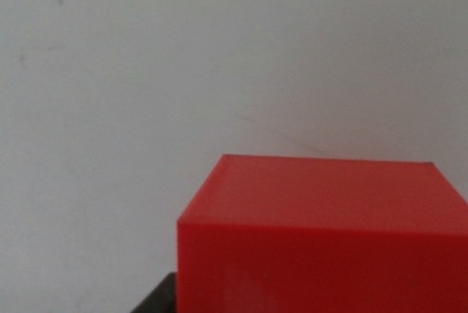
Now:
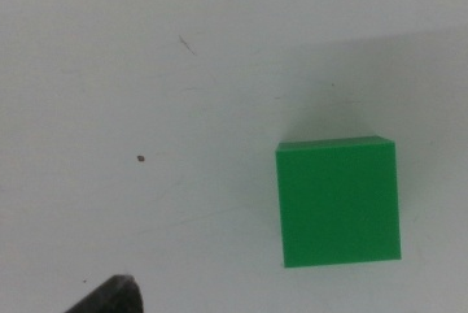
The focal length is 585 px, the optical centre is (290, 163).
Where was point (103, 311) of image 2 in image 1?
on the gripper
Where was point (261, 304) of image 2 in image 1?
out of view
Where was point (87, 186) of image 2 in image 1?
out of view
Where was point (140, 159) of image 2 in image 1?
out of view
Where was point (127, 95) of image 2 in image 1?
out of view
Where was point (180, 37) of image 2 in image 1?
out of view
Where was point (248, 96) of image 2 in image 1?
out of view
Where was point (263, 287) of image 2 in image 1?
out of view
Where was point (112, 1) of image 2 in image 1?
out of view
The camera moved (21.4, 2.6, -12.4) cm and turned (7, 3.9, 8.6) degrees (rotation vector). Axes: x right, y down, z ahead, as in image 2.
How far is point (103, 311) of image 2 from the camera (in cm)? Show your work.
Same point in image 1: it moves with the camera, so can't triangulate
Estimated depth ≈ 9.8 cm
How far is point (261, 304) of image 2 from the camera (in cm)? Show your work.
Same point in image 1: out of view, so can't triangulate
Estimated depth ≈ 30.1 cm
